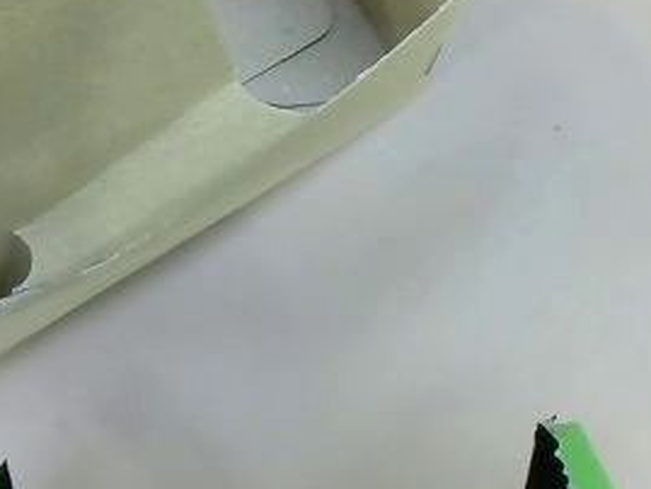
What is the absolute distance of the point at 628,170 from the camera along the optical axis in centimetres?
23.9

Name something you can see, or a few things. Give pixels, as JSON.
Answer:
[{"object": "brown cardboard carrier", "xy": [369, 83]}]

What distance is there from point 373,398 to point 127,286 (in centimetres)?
7.5

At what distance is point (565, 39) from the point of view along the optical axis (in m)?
0.242

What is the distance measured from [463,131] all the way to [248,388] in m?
0.092

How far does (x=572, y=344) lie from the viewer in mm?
236

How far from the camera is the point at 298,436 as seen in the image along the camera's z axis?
0.236 meters

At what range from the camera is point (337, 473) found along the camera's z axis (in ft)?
0.772

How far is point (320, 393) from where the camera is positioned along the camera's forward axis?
23.7 centimetres

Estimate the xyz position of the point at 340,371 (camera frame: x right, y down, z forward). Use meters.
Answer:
(0.004, 0.034, 0.237)

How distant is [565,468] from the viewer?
0.121 m

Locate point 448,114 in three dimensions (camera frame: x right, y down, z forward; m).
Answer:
(0.035, -0.036, 0.242)

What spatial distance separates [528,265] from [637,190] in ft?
0.127

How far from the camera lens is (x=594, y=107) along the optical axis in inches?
9.47

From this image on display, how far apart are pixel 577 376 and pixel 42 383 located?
5.93 inches
